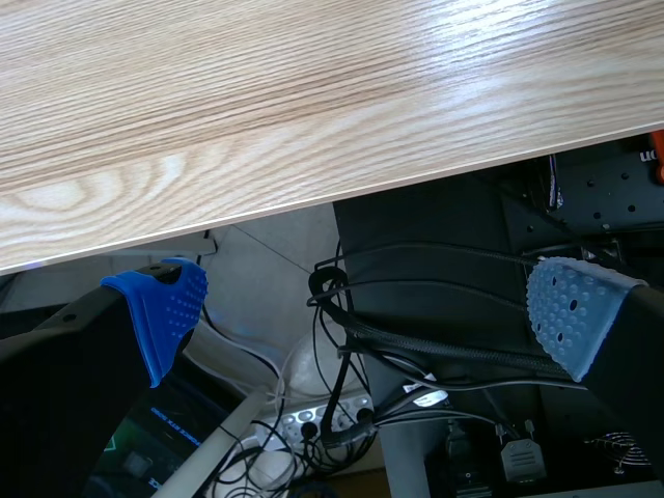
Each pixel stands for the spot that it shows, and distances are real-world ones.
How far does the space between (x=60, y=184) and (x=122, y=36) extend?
0.242 ft

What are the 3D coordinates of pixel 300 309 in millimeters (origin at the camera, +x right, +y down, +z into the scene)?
(-74, 112, 876)

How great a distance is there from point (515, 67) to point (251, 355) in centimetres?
81.5

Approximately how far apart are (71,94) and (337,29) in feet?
0.415

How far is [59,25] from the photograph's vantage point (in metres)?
0.188

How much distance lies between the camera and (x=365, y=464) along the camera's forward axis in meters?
0.888

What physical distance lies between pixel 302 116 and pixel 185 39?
0.213 ft

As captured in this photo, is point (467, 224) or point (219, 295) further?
point (219, 295)

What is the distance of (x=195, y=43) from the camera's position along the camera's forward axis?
0.591 ft

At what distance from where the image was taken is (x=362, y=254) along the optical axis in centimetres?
39.4

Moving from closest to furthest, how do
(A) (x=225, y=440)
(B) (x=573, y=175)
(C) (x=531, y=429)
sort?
1. (C) (x=531, y=429)
2. (B) (x=573, y=175)
3. (A) (x=225, y=440)

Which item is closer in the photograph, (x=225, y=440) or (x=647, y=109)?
(x=647, y=109)

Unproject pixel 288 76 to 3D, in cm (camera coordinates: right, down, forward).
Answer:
(-2.0, -7.8, 17.6)

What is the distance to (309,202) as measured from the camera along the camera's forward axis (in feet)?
0.578

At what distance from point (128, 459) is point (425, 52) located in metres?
0.763

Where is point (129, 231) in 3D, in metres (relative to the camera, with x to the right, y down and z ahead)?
(-0.093, -0.012, 0.184)

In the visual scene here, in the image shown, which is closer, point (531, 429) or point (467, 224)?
point (531, 429)

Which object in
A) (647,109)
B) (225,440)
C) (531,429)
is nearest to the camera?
(647,109)

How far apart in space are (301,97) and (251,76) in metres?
0.024

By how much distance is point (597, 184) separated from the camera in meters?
0.360

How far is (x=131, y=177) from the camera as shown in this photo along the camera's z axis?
0.604 feet

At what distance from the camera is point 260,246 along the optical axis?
0.881 metres

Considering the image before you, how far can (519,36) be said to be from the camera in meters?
0.165
